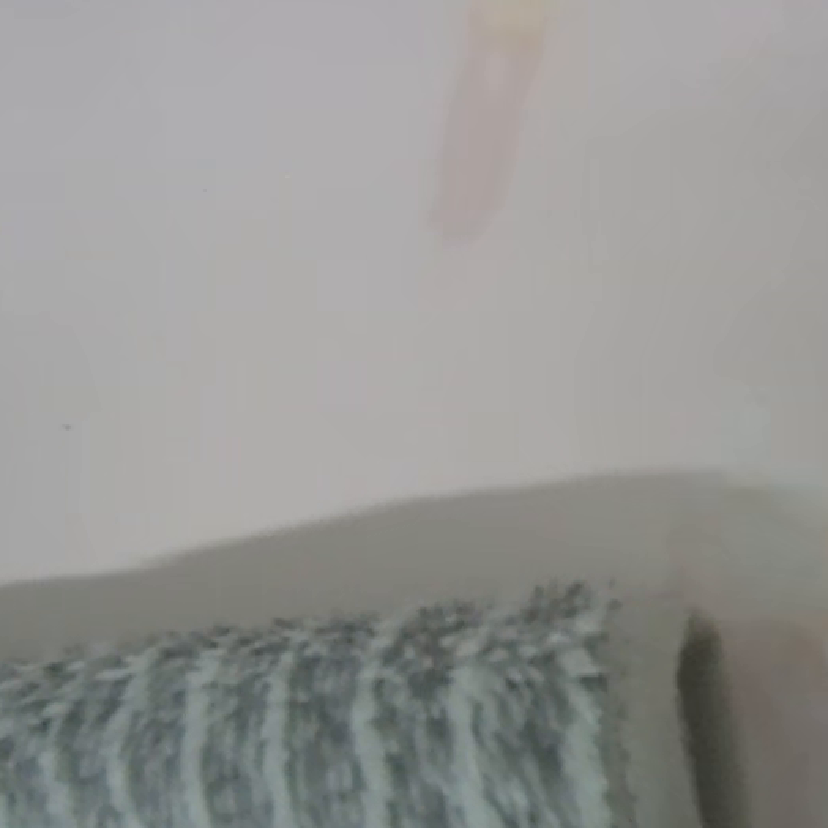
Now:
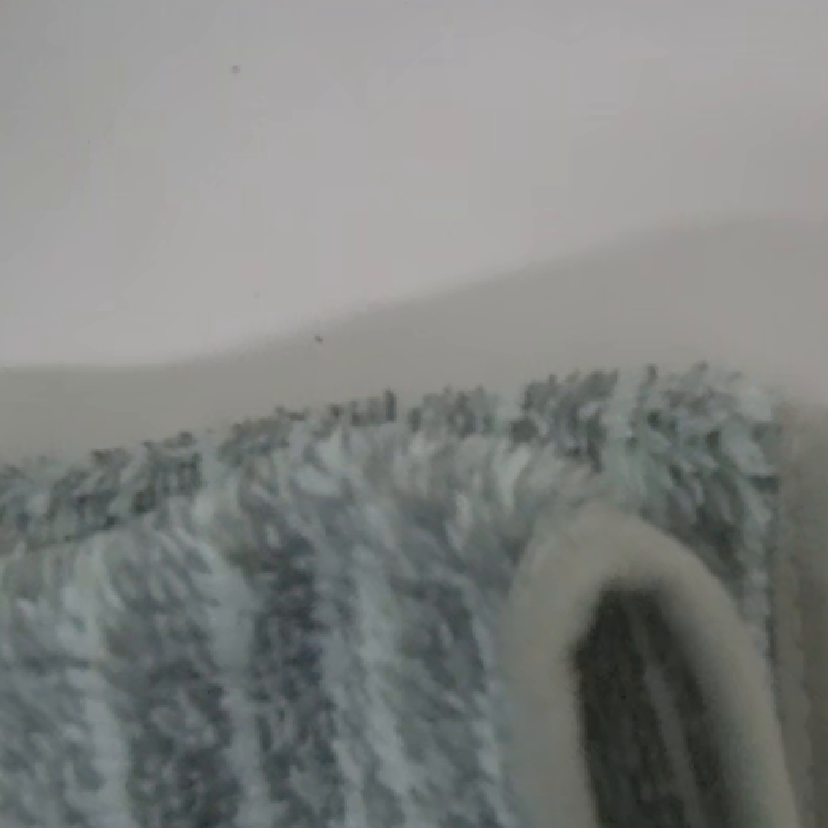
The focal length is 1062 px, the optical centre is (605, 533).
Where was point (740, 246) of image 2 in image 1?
[360, 326]
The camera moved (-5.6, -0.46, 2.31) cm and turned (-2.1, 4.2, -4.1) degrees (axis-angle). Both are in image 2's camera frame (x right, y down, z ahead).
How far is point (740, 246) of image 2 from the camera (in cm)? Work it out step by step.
Match in image 1: (360, 326)
Lens distortion: small, but non-square pixels can throw off triangulation
Depth by eye ≈ 11.6 cm
